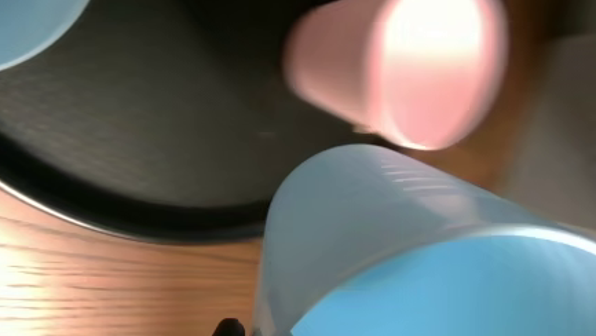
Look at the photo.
what is distance of point 164,167 to the camera 23.8 centimeters.
please estimate depth for point 46,214 19.3 centimeters.
What's the camera depth reading for point 446,126? 22.8 centimeters.
Give me the direct distance from point 176,305 to point 479,160. 28.4 centimeters.
For this photo, is point 289,320 or point 479,160 closer to the camera? Point 289,320.
Identify whichever of point 86,123 and point 176,305 lies farther from the camera. Point 176,305.
